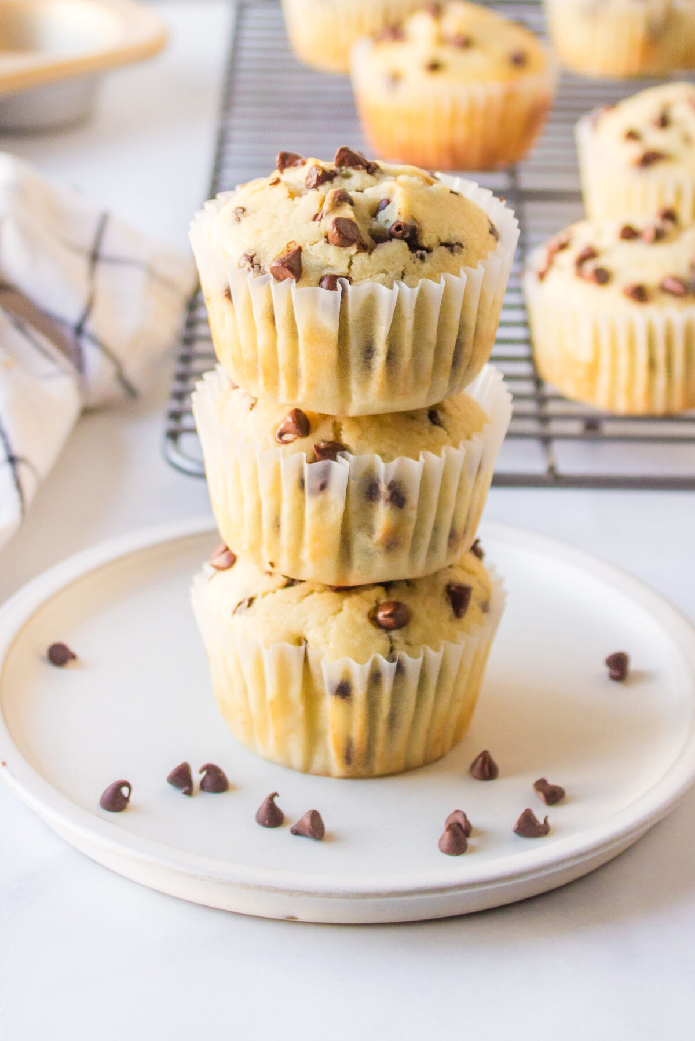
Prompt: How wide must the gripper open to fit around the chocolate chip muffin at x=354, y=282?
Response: ~6 cm

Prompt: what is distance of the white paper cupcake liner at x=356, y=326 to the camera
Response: ~37 cm

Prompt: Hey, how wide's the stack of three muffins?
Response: ~6 cm

